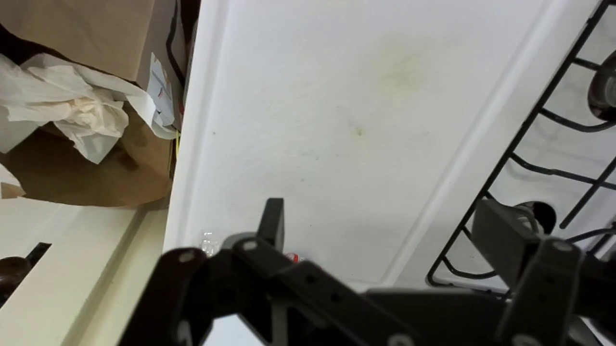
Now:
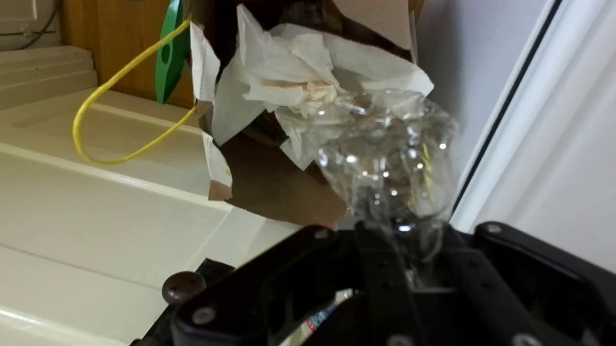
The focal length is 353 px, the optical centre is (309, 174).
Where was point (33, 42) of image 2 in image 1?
out of view
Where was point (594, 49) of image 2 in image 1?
[189, 104]
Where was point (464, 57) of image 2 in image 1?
hidden
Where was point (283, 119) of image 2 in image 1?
[62, 128]
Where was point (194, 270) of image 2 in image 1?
[26, 254]
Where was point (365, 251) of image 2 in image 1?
on the gripper
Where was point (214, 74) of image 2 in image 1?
out of view
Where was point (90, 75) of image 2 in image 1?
out of view
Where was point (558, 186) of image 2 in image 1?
[202, 178]
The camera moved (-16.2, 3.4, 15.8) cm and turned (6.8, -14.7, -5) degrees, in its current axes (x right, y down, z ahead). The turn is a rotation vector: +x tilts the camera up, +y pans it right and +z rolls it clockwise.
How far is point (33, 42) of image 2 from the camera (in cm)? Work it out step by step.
Match in image 1: out of view, so can't triangulate
Depth by eye ~ 116.6 cm
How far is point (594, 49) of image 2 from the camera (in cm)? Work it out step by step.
Match in image 1: (189, 104)
Lens distortion: small
With the camera's turn undone = (189, 104) rotated by (-6.8, 14.7, 5) degrees = (289, 144)
Parallax in x = 289 - 594 = -305 px
Pixels from centre = 289 - 309 = -20 px
Depth = (focal length * move right - pixels from centre * move ahead) / parallax = (353 * (-16.2) - (-20) * 15.8) / (-305) = (-5718.6 - (-316)) / (-305) = -5402.6 / (-305) = 17.7 cm
